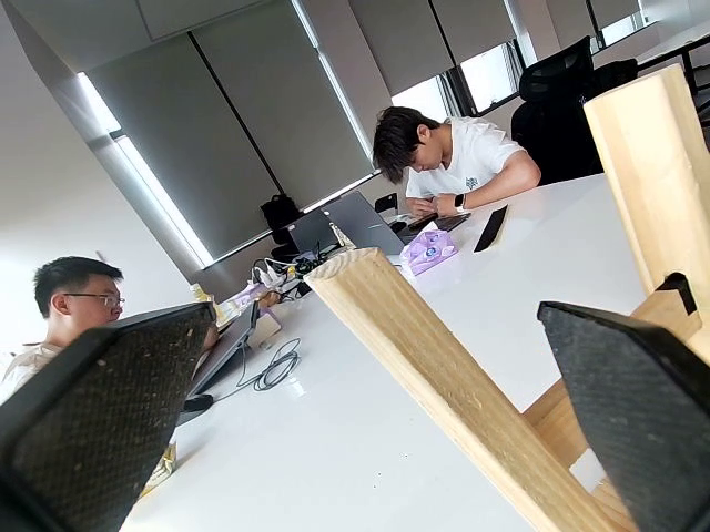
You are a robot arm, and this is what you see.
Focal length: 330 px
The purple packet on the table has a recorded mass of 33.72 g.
- Are the camera and the laptop near (362, 223) less than 60 centimetres apart?
- No.
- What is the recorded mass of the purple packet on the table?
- 33.72 g
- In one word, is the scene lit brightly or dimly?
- Brightly
- Need depth of the point near (566, 89) from the camera. [centimeters]
- 129 centimetres.
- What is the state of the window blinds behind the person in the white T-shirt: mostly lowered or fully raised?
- Mostly lowered
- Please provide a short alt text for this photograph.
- Two people sit at a white table with electronic devices, seen past pieces of pale wood and a pair of dark gripper jaws.
- If I'm looking through this camera, how far away is the point at (541, 257), in centimeters?
- 56 centimetres.
